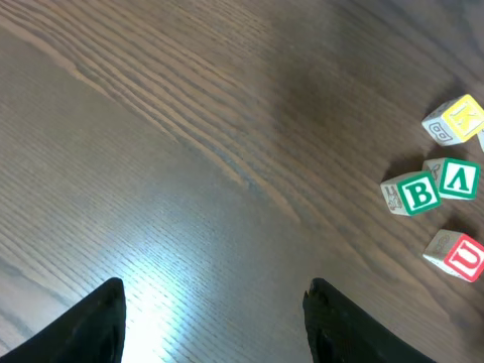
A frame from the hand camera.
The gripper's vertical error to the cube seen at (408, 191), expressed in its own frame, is 5.4 centimetres down.
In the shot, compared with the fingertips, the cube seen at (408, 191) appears higher.
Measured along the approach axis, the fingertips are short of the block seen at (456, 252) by 14.5 centimetres.
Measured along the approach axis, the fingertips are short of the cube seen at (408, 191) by 17.1 centimetres.
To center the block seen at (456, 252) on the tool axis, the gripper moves 20.2 centimetres right and 9.9 centimetres down.
